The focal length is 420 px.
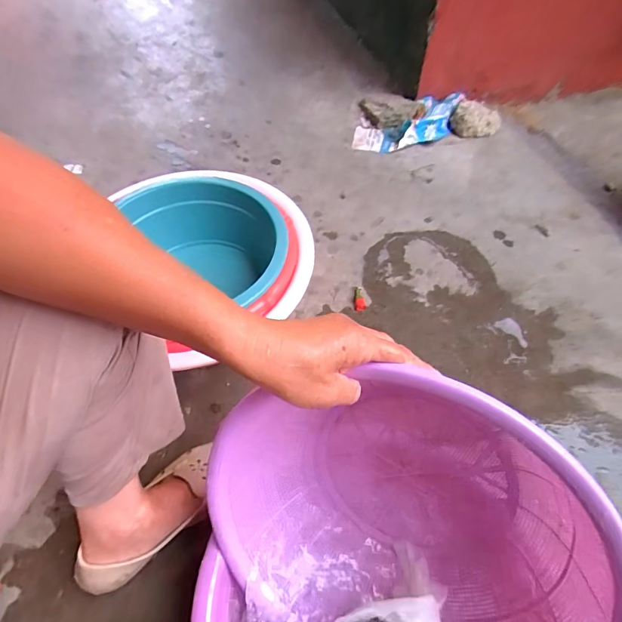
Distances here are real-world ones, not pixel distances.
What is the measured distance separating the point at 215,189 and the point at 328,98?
58.6 cm

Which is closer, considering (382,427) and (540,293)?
(382,427)

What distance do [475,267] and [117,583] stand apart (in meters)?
0.726

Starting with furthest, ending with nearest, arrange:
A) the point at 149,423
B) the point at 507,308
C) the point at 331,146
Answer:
the point at 331,146, the point at 507,308, the point at 149,423

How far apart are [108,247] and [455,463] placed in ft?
1.195

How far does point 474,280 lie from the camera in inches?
30.40

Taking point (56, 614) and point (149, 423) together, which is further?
point (56, 614)

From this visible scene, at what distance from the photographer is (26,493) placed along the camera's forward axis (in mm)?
320

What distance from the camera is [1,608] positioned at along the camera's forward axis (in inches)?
18.76

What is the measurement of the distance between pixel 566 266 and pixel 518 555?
0.591 metres

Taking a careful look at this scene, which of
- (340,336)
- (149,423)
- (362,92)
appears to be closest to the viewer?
(340,336)

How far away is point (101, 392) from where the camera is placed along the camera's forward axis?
33.3cm

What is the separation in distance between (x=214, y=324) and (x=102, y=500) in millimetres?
283

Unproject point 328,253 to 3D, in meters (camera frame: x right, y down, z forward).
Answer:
(0.034, -0.111, 0.809)

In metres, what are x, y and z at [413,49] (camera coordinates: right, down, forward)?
(0.266, -0.680, 1.095)

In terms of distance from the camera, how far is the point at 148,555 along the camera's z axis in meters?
0.474

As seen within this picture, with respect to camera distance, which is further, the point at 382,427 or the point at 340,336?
the point at 382,427

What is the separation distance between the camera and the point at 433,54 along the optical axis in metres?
1.039

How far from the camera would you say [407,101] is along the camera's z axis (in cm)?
109.6

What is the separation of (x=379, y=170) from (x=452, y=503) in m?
0.734

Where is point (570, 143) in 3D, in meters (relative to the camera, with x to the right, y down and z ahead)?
(0.720, -0.465, 1.171)

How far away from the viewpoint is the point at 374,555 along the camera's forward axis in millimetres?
477

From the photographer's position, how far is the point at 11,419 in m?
0.290
